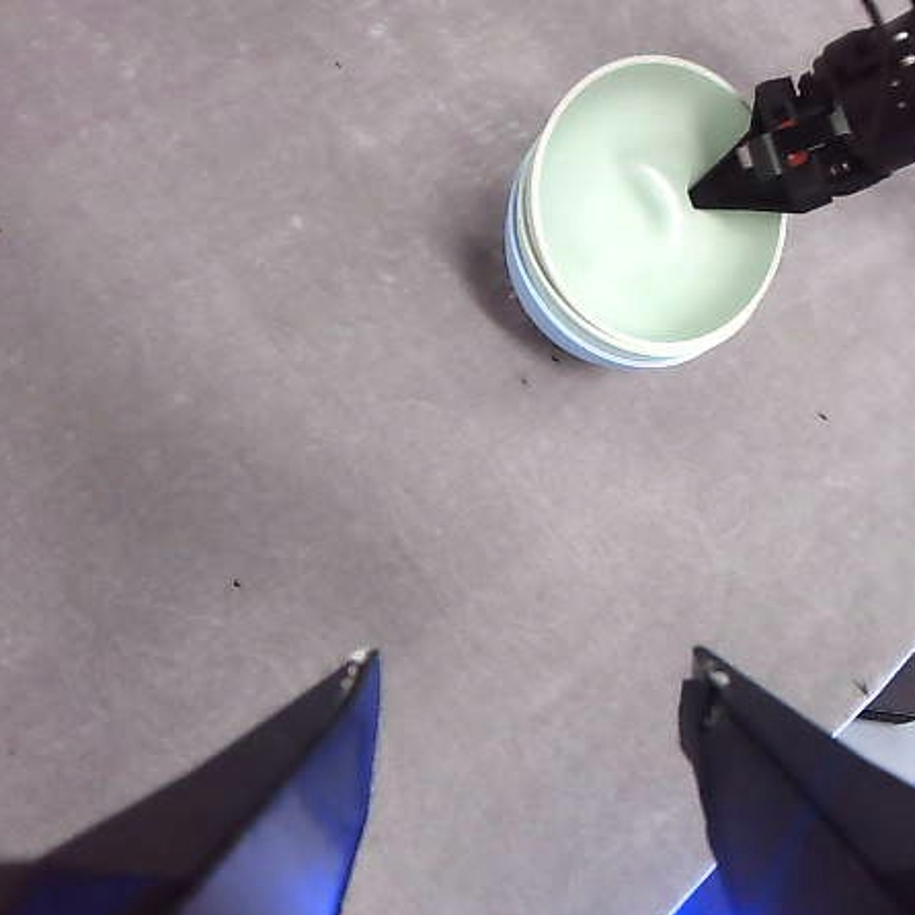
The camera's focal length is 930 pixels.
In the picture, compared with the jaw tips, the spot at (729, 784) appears lower.
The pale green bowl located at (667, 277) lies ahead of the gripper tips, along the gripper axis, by 16.5 inches.
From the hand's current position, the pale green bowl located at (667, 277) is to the right.
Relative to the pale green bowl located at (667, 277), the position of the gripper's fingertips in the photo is lower.
